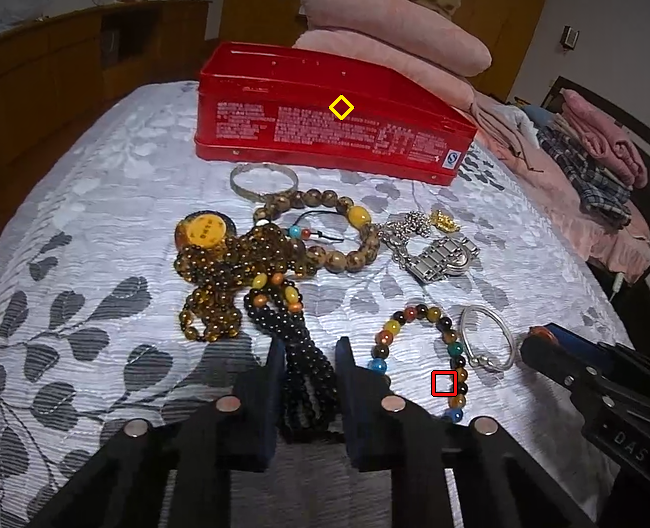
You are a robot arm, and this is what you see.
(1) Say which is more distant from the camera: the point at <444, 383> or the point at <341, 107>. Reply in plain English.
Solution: Between the point at <341, 107> and the point at <444, 383>, the one that lies farther from the camera is the point at <341, 107>.
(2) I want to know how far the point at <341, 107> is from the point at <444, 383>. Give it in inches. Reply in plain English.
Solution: distance from the point at <341, 107> to the point at <444, 383> is roughly 7.5 inches
